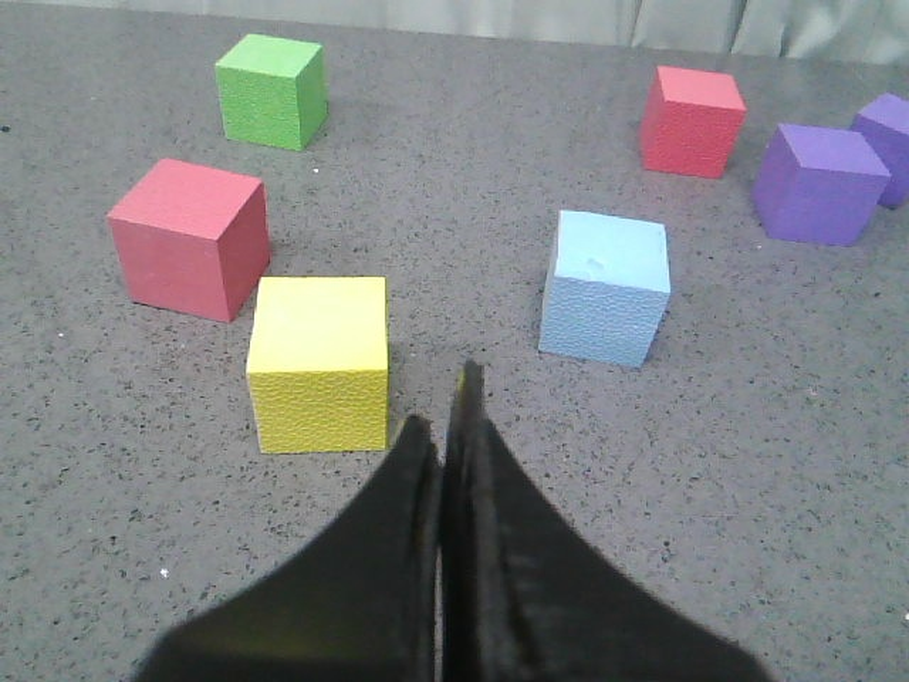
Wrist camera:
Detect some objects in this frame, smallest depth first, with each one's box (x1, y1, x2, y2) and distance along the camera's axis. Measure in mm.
yellow cube: [247, 277, 388, 453], 302 mm
red cube: [108, 159, 270, 321], 358 mm
light blue cube: [538, 210, 670, 367], 362 mm
purple cube: [753, 124, 891, 246], 468 mm
green cube: [216, 34, 328, 151], 503 mm
red cube: [641, 65, 747, 178], 524 mm

